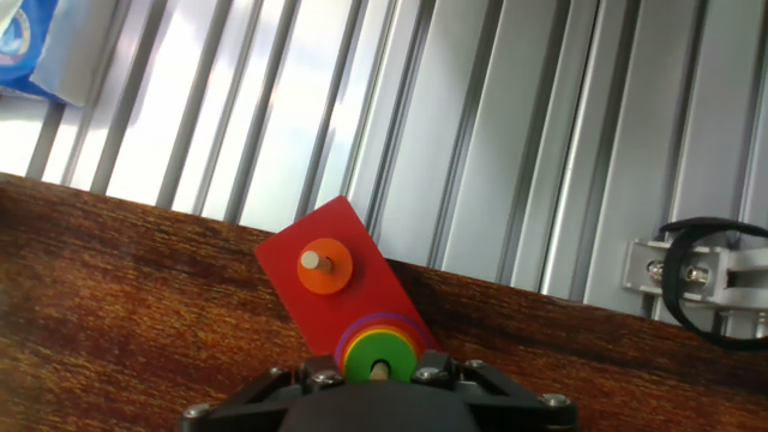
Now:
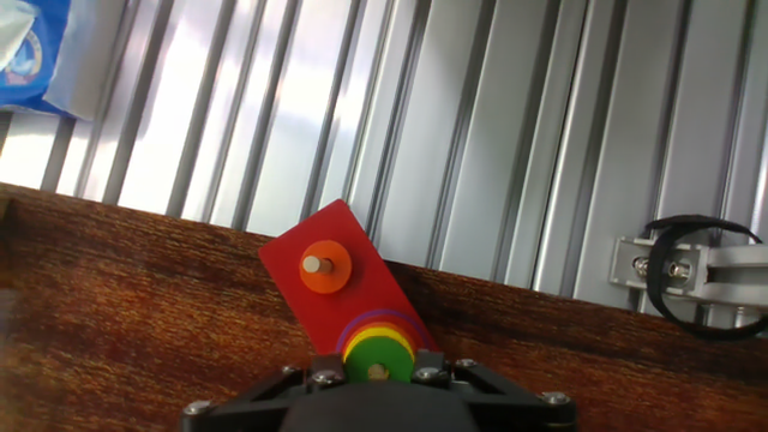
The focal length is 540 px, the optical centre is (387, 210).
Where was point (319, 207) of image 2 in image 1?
[318, 202]
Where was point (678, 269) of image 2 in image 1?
[696, 273]
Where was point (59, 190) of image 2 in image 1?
[45, 177]
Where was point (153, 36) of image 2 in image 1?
[148, 23]
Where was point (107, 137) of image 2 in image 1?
[97, 124]
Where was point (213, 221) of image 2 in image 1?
[204, 214]
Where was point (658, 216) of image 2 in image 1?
[672, 218]
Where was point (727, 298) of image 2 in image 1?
[749, 303]
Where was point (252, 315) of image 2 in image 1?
[243, 313]
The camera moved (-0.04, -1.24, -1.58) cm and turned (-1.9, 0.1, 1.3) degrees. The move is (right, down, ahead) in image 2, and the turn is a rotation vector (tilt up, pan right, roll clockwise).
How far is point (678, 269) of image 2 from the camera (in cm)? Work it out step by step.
Same point in image 1: (696, 273)
Lens distortion: small
Corrected for the turn = (696, 273) rotated by (1.9, -0.1, -1.3) degrees = (695, 248)
Parallax in y = 248 − 269 = -21 px
Pixels from centre = 248 − 210 = 38 px
Depth = (focal length × move down − pixels from centre × move ahead) ÷ parallax = (540 × (-1.24) − 38 × (-1.58)) ÷ (-21) = (-669.6 − (-60.04)) ÷ (-21) = -609.56 ÷ (-21) = 29.0 cm
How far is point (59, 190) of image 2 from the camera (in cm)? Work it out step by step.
Same point in image 1: (45, 177)
Lens distortion: small
Corrected for the turn = (45, 177) rotated by (1.9, -0.1, -1.3) degrees = (42, 167)
Parallax in y = 167 − 190 = -23 px
Pixels from centre = 167 − 210 = -43 px
Depth = (focal length × move down − pixels from centre × move ahead) ÷ parallax = (540 × (-1.24) − (-43) × (-1.58)) ÷ (-23) = (-669.6 − 67.94) ÷ (-23) = -737.54 ÷ (-23) = 32.1 cm
